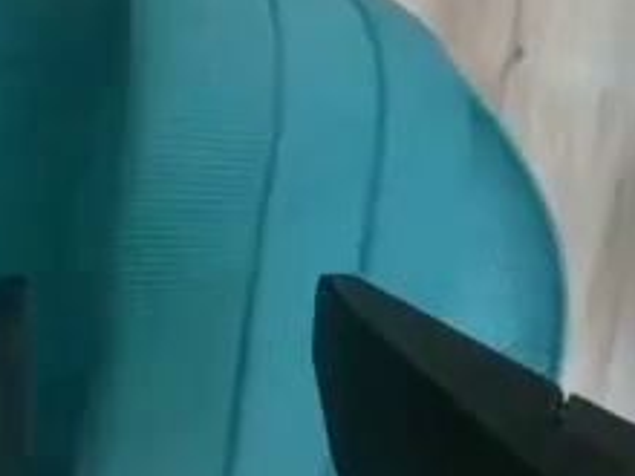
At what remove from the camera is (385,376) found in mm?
91

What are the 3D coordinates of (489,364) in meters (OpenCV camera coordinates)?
(0.014, 0.011, 0.088)

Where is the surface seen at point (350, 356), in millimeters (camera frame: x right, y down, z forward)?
(3, 12, 99)

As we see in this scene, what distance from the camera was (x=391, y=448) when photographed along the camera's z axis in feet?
0.298

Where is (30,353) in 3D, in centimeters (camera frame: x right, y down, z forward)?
(-2.9, 1.2, 9.4)

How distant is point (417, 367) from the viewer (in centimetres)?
8.6

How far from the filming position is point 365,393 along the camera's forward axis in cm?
9.6

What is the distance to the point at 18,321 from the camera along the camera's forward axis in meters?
0.090

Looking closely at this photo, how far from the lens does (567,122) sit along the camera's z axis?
0.248 m

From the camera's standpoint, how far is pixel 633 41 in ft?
0.840

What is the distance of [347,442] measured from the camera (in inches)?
3.96

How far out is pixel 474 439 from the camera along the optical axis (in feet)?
0.253
